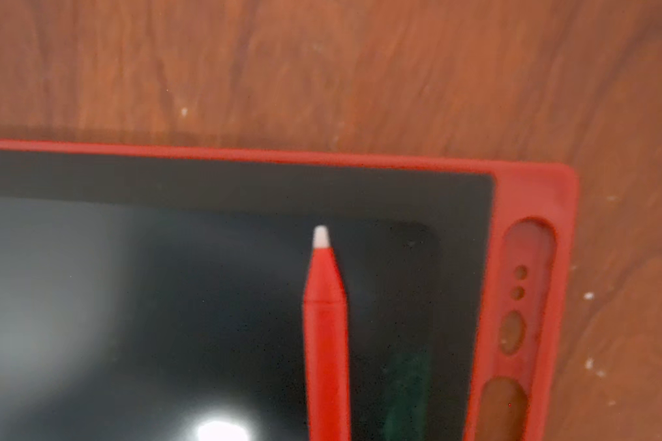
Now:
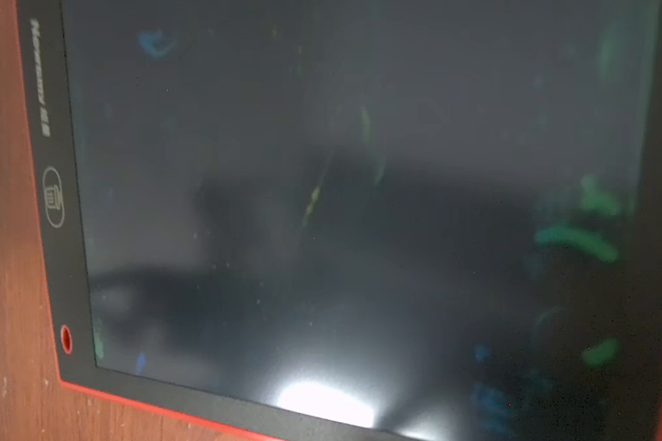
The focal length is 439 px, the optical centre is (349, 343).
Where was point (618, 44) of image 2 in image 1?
[396, 423]
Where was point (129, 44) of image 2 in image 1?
out of view
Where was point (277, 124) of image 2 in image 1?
[91, 406]
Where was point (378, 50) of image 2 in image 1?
[196, 370]
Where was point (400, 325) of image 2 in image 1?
out of view
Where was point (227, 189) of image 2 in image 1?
out of view
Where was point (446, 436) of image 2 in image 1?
out of view
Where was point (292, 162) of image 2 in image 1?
out of view
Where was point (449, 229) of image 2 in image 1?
out of view
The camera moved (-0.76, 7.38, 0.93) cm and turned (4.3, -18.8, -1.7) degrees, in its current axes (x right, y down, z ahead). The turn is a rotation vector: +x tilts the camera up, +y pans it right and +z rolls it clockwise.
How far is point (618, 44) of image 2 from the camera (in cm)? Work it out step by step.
Same point in image 1: (396, 423)
Lens distortion: small, but non-square pixels can throw off triangulation
Estimated depth ≈ 7.8 cm
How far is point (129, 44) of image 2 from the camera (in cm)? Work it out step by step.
Same point in image 1: out of view, so can't triangulate
Estimated depth ≈ 13.1 cm
